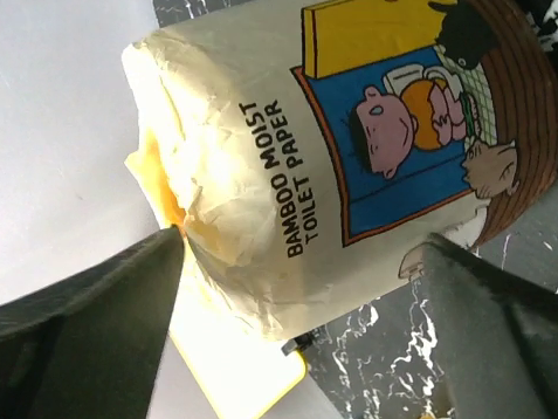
### between the surface at (207, 6) and the cartoon label located at (339, 148) which is further from camera
Answer in a sentence.
Ranking the surface at (207, 6) and the cartoon label located at (339, 148) by depth, the farther comes out as the surface at (207, 6).

### What depth does the camera see the surface at (353, 217) at? Answer in a sentence.
The distance between the camera and the surface at (353, 217) comes out to 12.6 cm.

### How far into the scene is the surface at (214, 348), counting from the camera? Answer in a sentence.
The surface at (214, 348) lies at roughly 69.9 cm from the camera.

